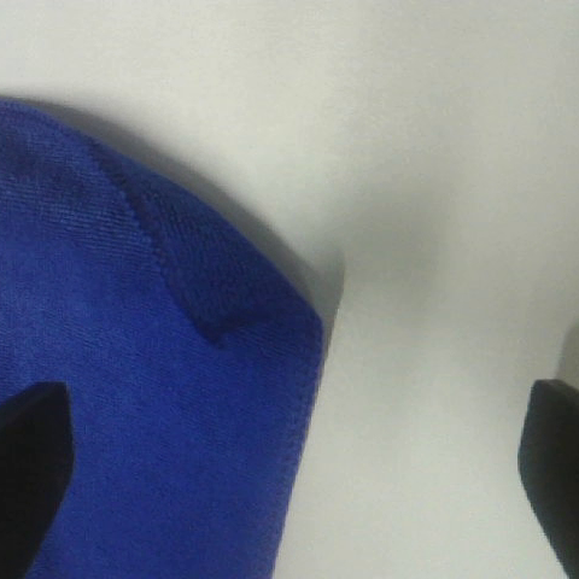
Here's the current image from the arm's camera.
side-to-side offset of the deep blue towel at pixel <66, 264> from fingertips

Left: 6.5cm

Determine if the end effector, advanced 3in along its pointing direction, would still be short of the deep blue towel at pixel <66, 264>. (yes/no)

No

